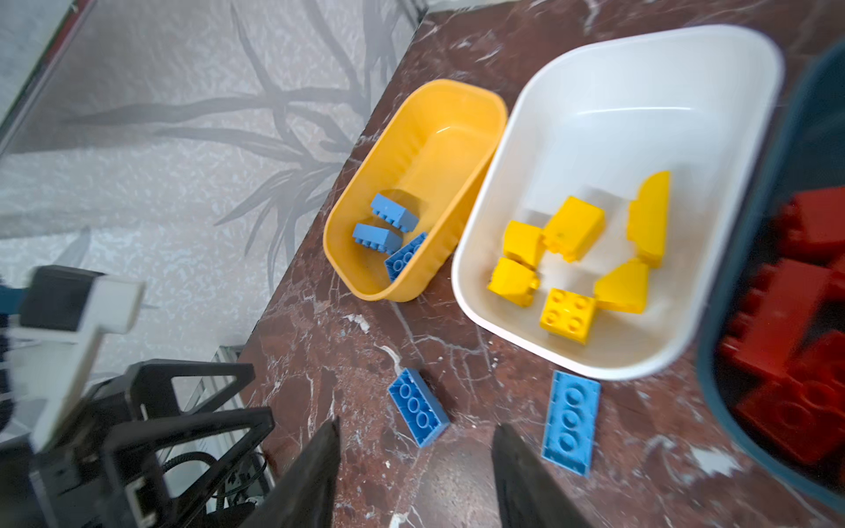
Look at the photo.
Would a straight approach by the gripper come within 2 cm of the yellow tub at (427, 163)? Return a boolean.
False
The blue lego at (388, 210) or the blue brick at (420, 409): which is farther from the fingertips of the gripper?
The blue lego
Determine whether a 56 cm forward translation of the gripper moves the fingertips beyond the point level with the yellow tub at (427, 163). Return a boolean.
True
